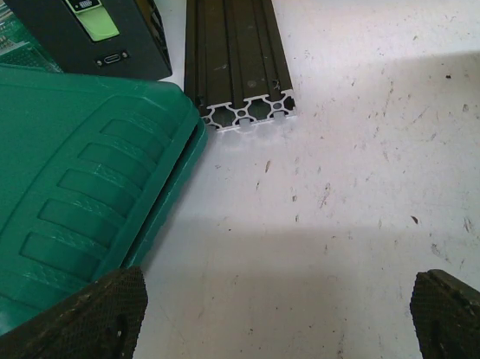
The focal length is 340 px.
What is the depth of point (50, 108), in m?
0.151
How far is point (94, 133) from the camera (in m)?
0.138
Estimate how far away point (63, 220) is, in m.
0.119
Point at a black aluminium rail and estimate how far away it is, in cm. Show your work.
Pixel: (239, 46)
Edges: (184, 58), (280, 37)
Span in pixels = sqrt((280 - 184)^2 + (58 - 37)^2) = 98 px
True span: about 5.9 cm
Distance from the camera = focal length * true span / span in pixels = 340 * 5.9 / 98 = 20.5 cm
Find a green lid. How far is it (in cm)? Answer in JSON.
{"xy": [74, 193], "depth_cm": 12.4}
